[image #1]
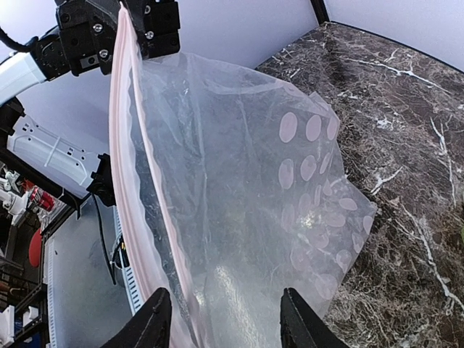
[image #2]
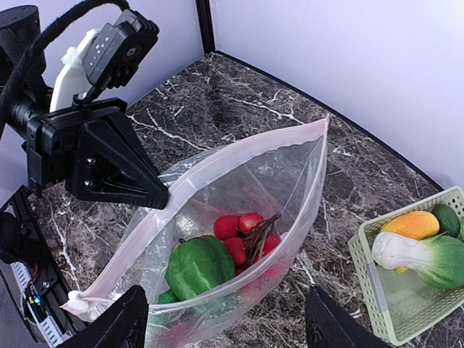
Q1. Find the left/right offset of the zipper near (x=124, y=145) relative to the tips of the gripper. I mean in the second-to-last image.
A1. 1.7 inches left.

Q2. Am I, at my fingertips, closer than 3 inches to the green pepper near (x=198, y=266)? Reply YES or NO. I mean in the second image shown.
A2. NO.

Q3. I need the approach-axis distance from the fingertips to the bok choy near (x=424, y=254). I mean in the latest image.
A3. 5.6 inches.

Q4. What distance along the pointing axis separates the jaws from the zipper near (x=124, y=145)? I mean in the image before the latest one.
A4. 1.3 inches.

